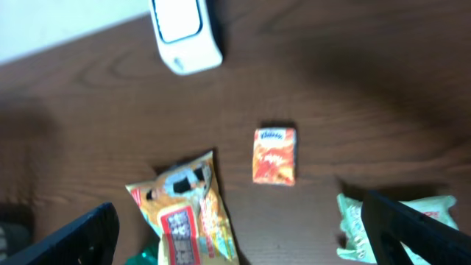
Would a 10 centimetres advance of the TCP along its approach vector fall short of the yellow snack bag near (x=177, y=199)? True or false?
True
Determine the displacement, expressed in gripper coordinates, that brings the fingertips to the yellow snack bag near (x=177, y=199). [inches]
Left by 2.9 inches; down by 5.4 inches; forward by 6.8 inches
